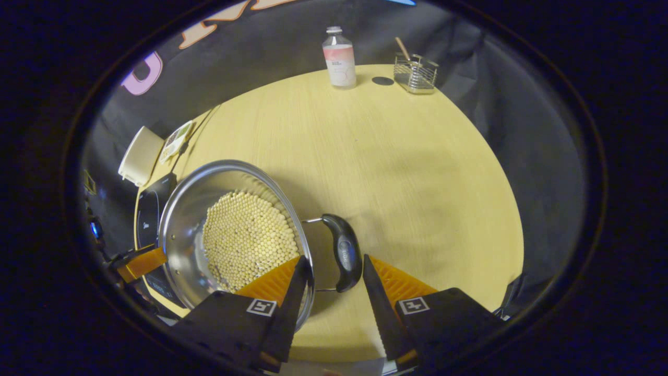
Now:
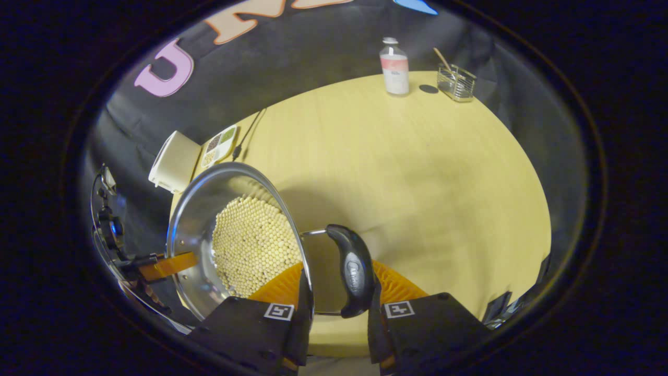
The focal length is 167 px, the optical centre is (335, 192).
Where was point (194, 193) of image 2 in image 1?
moved
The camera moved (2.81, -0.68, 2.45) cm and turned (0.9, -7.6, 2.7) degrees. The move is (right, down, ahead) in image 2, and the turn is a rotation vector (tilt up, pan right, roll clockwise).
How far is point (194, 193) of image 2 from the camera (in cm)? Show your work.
In image 1: it moved, so can't triangulate
Depth by eye ≈ 18.3 cm
